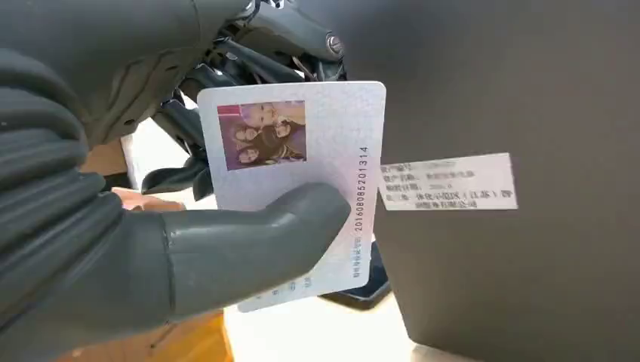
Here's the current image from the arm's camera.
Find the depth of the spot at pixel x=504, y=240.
~6.2 in
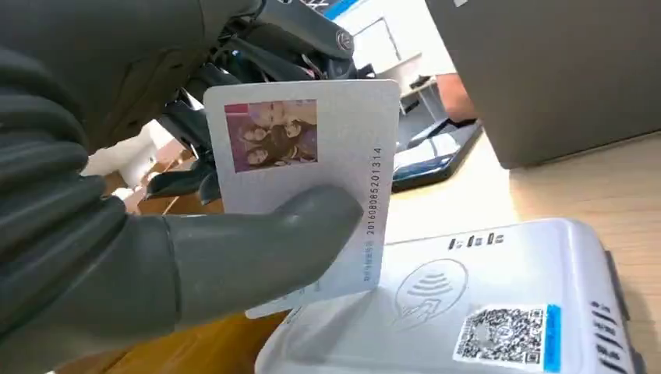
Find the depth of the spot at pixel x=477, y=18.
~7.6 in
